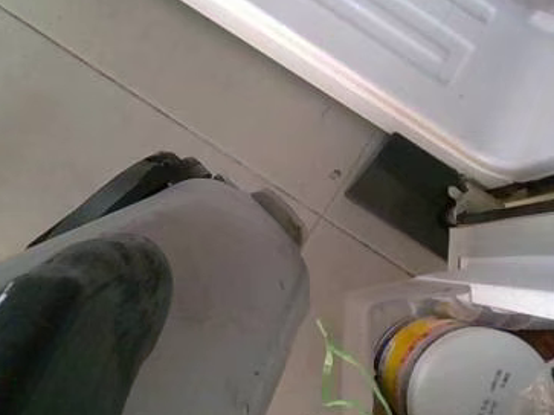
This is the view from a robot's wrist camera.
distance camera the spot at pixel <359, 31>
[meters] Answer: 0.420 meters
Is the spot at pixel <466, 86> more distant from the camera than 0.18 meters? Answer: Yep
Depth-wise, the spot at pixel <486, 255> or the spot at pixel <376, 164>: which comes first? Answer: The spot at pixel <486, 255>
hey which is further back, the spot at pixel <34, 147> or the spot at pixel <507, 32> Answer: The spot at pixel <34, 147>
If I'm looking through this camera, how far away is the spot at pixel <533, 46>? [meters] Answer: 0.409 meters
